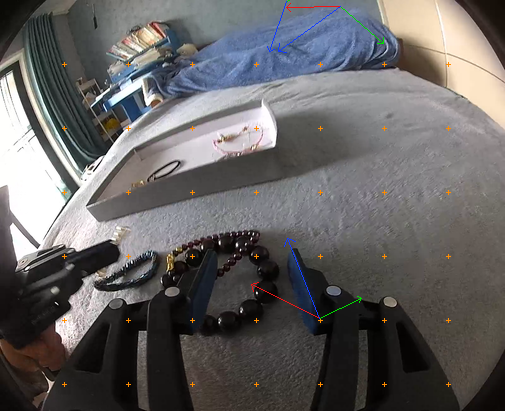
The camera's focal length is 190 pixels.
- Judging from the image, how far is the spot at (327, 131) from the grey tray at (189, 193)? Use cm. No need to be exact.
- 20 cm
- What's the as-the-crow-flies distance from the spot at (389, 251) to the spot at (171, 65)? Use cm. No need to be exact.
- 144 cm
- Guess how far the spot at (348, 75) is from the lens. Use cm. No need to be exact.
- 53 cm
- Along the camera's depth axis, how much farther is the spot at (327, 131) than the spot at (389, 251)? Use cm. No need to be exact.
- 14 cm
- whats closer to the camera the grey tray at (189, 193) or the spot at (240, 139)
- The grey tray at (189, 193)
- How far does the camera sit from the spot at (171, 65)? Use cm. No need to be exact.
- 96 cm
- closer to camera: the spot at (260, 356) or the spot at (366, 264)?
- The spot at (260, 356)
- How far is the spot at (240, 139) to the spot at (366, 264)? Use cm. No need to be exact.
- 24 cm
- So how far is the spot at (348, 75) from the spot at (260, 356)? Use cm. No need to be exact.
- 81 cm
